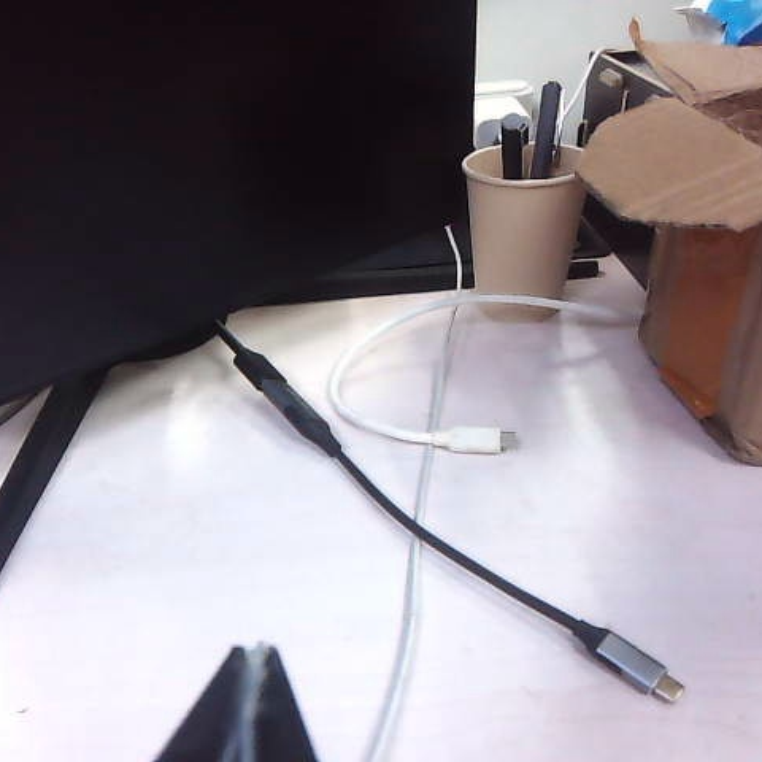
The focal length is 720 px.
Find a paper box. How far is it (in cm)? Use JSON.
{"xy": [715, 165], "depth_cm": 26.8}
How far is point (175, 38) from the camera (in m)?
0.313
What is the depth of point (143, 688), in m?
0.256
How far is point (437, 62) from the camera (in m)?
0.401
